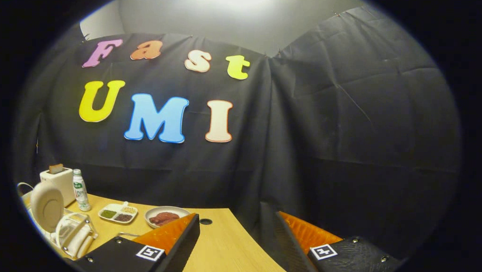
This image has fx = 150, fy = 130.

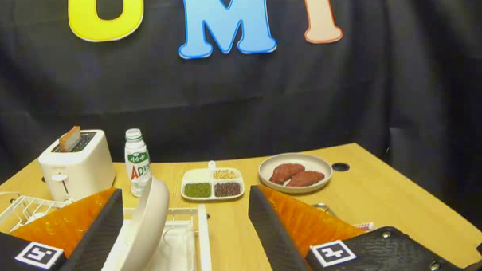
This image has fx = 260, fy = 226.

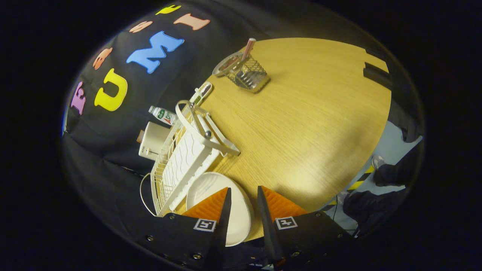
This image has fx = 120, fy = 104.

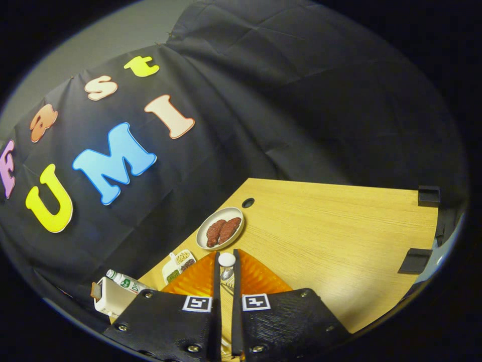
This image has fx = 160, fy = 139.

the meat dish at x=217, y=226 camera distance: 526 mm.
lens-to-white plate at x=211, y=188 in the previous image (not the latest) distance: 239 mm.
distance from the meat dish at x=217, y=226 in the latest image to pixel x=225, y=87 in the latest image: 837 mm.
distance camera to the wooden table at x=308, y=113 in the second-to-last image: 185 mm.
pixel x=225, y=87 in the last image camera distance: 804 mm.
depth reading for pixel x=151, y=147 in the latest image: 699 mm.
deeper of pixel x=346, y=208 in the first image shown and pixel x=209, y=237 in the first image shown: Pixel x=346, y=208 in the first image shown.
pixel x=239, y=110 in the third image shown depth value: 301 mm.
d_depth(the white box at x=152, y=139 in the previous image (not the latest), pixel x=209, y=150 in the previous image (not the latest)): 227 mm.
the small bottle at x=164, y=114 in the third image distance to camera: 444 mm.
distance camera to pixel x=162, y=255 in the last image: 660 mm.
